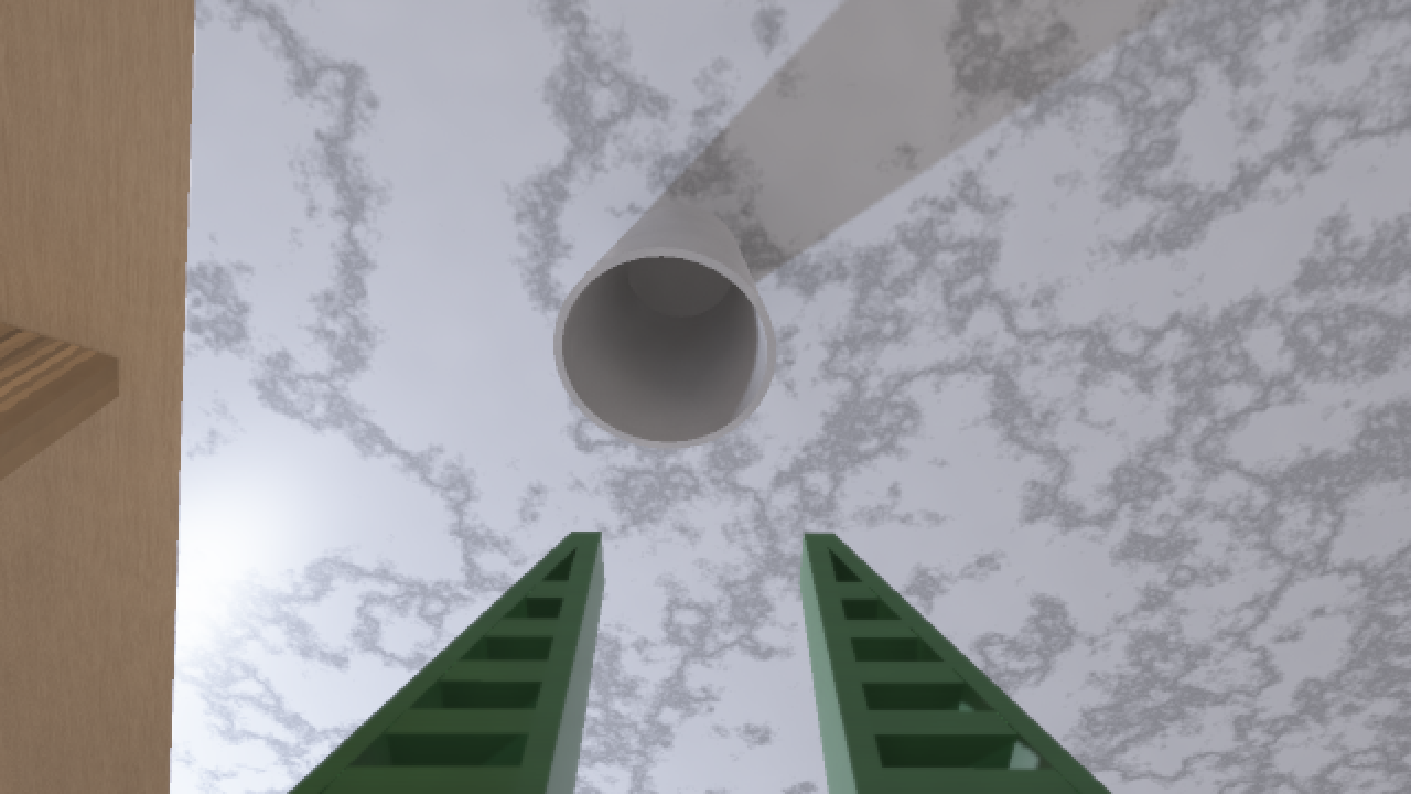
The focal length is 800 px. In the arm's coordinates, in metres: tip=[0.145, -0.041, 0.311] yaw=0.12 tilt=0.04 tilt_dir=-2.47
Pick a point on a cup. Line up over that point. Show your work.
Cup: pixel (666, 334)
Where the gripper would land: (725, 129)
Offset right in the picture ≈ -0.024 m
Offset up in the picture ≈ -0.083 m
Picture right, in the arm's axes = (cos(yaw), sin(yaw)) = (cos(0.12), sin(0.12)) = (0.993, 0.120)
Picture up, in the arm's axes = (-sin(yaw), cos(yaw)) = (-0.120, 0.993)
Move = offset right · picture right + offset up · picture up = -0.024 · (0.993, 0.120) + (-0.083) · (-0.120, 0.993) = (-0.014, -0.085) m
Target = tip + move = (0.145, -0.041) + (-0.014, -0.085) = (0.131, -0.126) m
Length of the move = √((-0.014)² + (-0.085)²) = 0.086 m
Lined up before the move (within 0.02 m)? 0.086 ≥ 0.02, so no
